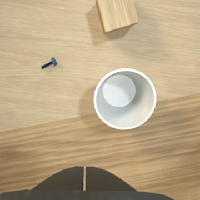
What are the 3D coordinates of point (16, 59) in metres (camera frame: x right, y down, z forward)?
(-0.147, -0.072, 0.410)

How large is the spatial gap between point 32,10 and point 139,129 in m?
0.283

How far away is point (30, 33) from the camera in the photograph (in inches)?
15.81

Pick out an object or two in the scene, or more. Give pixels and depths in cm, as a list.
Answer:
- cup (125,99): 42.6 cm
- block (116,14): 35.1 cm
- bolt (49,64): 40.4 cm

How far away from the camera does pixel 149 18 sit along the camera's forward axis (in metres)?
0.404

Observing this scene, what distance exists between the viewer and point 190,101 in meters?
0.436

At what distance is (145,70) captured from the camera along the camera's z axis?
422 millimetres

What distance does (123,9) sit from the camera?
35.0 centimetres

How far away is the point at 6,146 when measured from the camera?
1.449 ft

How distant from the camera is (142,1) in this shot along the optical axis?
39.8cm

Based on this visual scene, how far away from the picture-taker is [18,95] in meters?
0.423

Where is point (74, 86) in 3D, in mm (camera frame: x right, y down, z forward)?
(-46, -24, 424)

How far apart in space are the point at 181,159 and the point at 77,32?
306 millimetres
